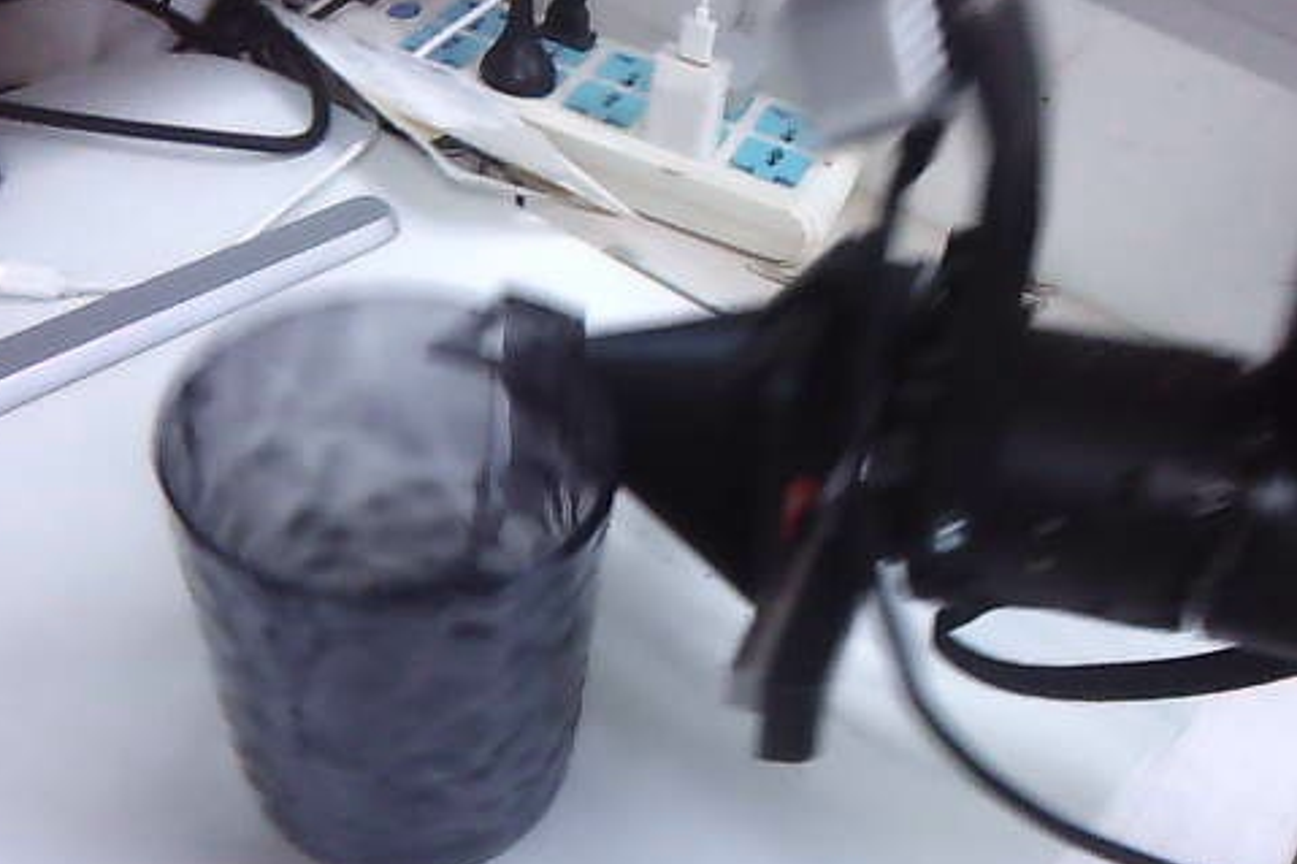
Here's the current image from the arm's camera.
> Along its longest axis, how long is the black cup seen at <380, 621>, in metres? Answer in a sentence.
The physical length of the black cup seen at <380, 621> comes to roughly 0.123 m.
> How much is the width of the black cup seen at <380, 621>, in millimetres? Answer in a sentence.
The black cup seen at <380, 621> has a width of 72 mm.
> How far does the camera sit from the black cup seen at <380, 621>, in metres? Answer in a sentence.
The distance from the camera to the black cup seen at <380, 621> is 0.197 m.
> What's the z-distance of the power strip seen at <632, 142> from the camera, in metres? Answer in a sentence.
Relative to the camera, the power strip seen at <632, 142> sits at a depth of 0.573 m.
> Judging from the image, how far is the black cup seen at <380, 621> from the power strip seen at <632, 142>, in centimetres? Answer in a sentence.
Measured point to point, the black cup seen at <380, 621> and the power strip seen at <632, 142> are 42.8 cm apart.
